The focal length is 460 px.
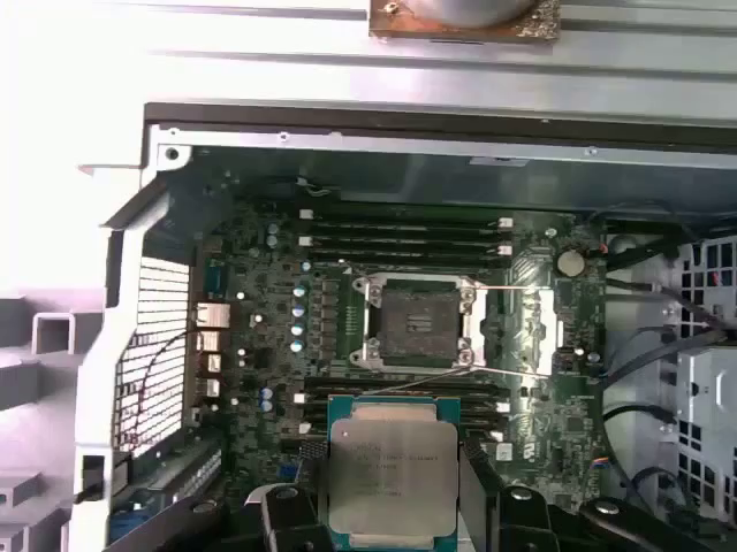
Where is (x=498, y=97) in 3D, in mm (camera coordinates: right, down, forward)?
(120, -167, 414)

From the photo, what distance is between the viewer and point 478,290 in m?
0.386

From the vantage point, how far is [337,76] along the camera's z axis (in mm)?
415

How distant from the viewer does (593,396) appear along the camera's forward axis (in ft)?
1.254

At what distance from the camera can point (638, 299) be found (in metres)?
0.389

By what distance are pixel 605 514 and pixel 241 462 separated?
0.342 metres

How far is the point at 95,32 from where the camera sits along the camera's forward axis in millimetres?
416

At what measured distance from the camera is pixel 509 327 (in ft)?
1.260

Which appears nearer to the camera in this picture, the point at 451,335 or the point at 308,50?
the point at 451,335

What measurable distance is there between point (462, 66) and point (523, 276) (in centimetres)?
20.0

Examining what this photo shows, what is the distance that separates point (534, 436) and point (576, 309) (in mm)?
112

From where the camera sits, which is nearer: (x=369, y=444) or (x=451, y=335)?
(x=369, y=444)

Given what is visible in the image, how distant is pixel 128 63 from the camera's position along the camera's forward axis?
16.35 inches

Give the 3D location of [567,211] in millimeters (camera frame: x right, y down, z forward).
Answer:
(170, -59, 385)

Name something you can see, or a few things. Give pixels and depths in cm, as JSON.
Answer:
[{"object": "green motherboard", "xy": [266, 289], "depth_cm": 39.4}]

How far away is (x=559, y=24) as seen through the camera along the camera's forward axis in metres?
0.399

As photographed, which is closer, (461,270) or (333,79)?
(461,270)

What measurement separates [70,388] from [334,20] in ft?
1.321
